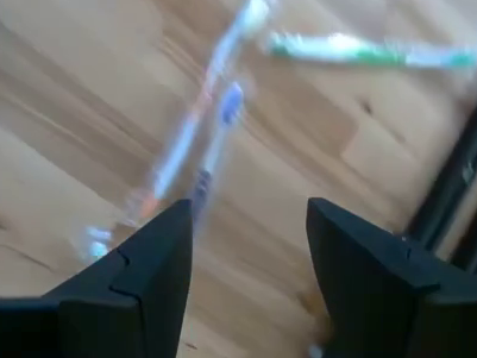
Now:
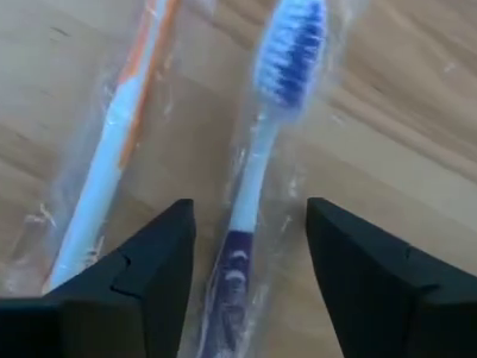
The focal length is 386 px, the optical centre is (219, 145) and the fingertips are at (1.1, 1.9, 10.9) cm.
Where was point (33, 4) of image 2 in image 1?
[155, 78]
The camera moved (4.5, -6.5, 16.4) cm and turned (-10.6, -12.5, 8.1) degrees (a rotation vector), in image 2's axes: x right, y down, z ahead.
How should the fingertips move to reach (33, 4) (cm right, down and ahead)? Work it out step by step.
Same point in image 1: (155, 78)
Lens distortion: small
Without the rotation = (155, 78) rotated by (10.6, 12.5, -8.1) degrees = (224, 7)
Disparity in x = 224 - 33 = 191 px
Pixels from centre = 224 - 219 = 5 px
Depth = (focal length * move right - pixels from centre * move ahead) / disparity = (386 * 4.5 - 5 * 16.4) / 191 = (1737 - 82) / 191 = 1655 / 191 = 8.7 cm
Right of the camera = (x - centre x) * depth / focal length = (33 - 219) * 8.7 / 386 = -4.2 cm
Down from the camera = (y - centre y) * depth / focal length = (4 - 145) * 8.7 / 386 = -3.2 cm
Offset = (right, down, depth) - fingertips = (-4.2, -3.2, 8.7) - (1.1, 1.9, 10.9) = (-5.3, -5.1, -2.2) cm
Between the fingers? no
